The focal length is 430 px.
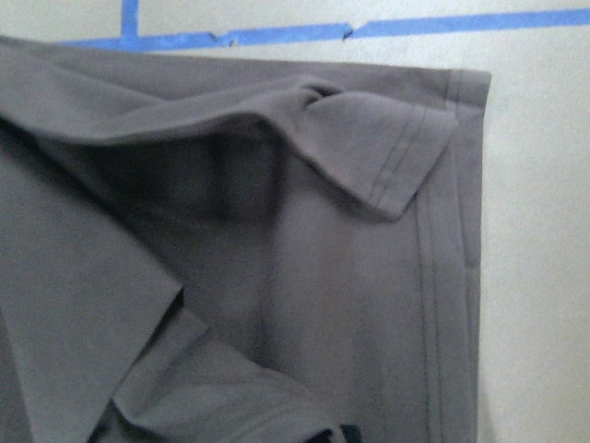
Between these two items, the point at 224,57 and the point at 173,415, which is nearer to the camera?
the point at 173,415

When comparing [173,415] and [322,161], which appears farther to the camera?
[322,161]

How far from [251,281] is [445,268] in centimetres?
9.7

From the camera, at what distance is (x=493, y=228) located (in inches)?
8.50

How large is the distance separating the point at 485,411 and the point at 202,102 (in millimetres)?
205

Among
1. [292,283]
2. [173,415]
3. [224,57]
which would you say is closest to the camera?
[173,415]

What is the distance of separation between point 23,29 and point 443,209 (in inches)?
10.26

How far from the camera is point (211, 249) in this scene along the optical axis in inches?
8.62

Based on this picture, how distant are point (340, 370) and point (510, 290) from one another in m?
0.092

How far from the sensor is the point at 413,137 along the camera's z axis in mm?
223

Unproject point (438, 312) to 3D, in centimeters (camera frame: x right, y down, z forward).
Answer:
(6.9, 4.5, 20.8)

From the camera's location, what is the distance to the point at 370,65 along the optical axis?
23.5 cm

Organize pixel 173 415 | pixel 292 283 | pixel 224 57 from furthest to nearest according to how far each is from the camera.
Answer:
1. pixel 224 57
2. pixel 292 283
3. pixel 173 415

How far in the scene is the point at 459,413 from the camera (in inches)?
7.80

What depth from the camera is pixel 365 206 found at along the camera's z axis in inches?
8.65

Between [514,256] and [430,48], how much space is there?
12.1 centimetres

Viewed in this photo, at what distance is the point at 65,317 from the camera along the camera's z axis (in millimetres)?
190

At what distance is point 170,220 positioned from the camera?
22.3 centimetres

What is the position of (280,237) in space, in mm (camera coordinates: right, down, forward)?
(-8, 9, 218)

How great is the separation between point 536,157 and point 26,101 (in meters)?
0.267

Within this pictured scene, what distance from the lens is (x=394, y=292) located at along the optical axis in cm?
21.1

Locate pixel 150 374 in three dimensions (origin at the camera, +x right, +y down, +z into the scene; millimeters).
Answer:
(-62, 66, 183)
